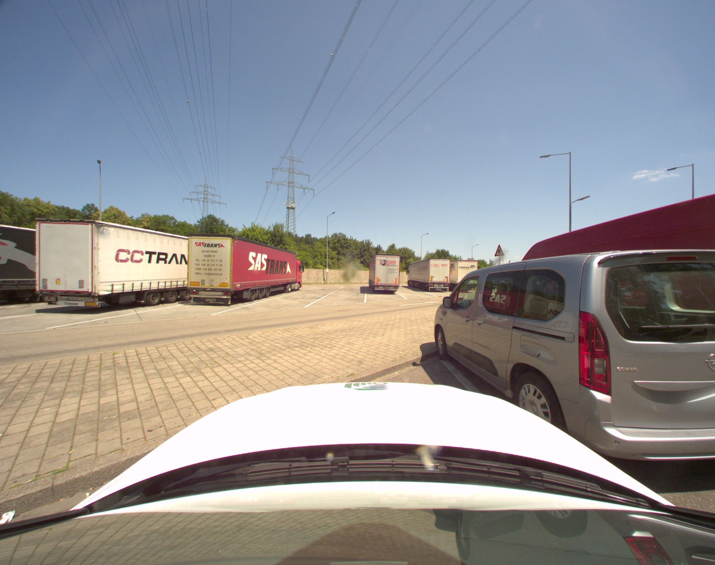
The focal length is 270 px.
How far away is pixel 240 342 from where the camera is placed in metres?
5.99

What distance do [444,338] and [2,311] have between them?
755 inches

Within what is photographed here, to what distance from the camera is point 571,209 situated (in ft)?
74.5

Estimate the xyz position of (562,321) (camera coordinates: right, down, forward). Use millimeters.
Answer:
(1665, 334, 2232)

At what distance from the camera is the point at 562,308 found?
222 centimetres

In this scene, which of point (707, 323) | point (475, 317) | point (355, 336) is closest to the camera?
point (707, 323)

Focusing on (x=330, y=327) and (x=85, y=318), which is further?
(x=85, y=318)

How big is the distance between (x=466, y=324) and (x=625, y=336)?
2008 mm

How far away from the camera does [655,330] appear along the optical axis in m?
2.04

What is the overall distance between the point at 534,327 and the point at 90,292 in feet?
52.9

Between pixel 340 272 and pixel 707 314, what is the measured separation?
164 feet

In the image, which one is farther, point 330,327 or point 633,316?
point 330,327

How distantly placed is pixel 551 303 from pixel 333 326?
633cm

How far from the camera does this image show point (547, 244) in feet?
20.5

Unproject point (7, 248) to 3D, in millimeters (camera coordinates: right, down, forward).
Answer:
(-17700, -1568, 13317)

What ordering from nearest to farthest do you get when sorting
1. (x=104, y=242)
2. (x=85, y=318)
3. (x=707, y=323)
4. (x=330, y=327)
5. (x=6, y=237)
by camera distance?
(x=707, y=323) → (x=330, y=327) → (x=85, y=318) → (x=104, y=242) → (x=6, y=237)

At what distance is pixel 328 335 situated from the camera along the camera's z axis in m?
6.77

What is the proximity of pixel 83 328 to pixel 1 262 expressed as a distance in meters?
9.64

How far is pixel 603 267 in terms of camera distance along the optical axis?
2112 mm

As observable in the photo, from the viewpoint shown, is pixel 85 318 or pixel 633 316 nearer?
pixel 633 316

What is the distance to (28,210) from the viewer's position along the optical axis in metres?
79.0

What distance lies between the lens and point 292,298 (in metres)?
20.7

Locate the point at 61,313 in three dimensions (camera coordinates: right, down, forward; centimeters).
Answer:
(-1341, 142, 1190)
